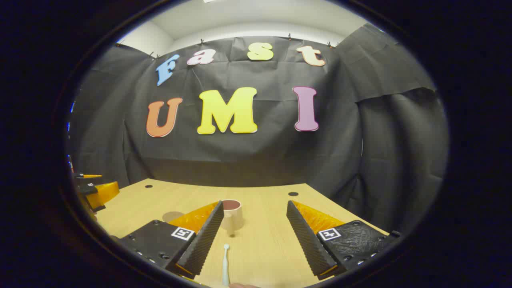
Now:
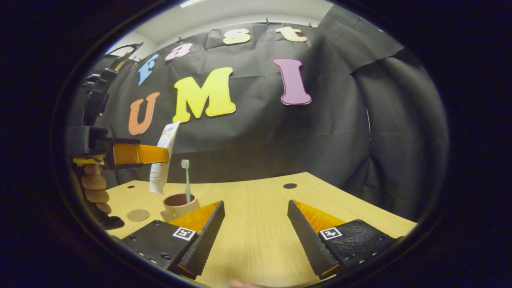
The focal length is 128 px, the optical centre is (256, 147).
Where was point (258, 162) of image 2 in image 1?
[269, 174]
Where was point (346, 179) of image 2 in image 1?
[336, 192]
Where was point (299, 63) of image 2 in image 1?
[314, 92]
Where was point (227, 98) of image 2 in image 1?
[251, 118]
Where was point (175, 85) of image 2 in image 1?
[200, 96]
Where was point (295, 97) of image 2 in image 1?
[306, 124]
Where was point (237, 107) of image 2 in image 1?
[258, 128]
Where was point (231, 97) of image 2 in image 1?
[254, 118]
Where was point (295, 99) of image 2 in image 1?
[306, 127]
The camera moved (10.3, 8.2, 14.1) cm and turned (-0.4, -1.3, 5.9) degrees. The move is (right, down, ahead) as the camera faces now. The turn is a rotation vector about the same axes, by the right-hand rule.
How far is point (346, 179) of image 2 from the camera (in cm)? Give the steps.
In image 1: (336, 192)
Lens distortion: too large to triangulate
Depth by eye ≈ 56.4 cm
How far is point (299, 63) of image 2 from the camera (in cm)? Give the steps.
In image 1: (314, 92)
Lens distortion: too large to triangulate
Depth by eye ≈ 51.2 cm
